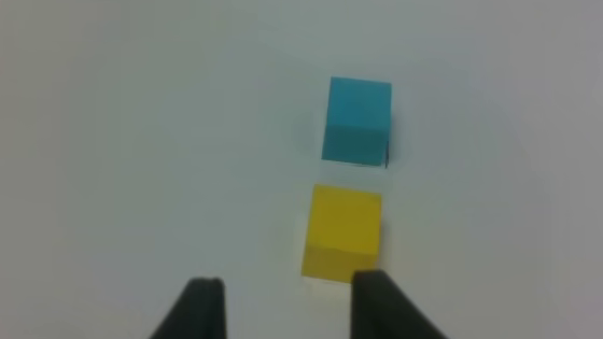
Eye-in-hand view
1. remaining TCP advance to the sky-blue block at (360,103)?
About 29.8 cm.
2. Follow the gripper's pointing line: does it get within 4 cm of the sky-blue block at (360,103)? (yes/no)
No.
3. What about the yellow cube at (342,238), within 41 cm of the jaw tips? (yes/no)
Yes.
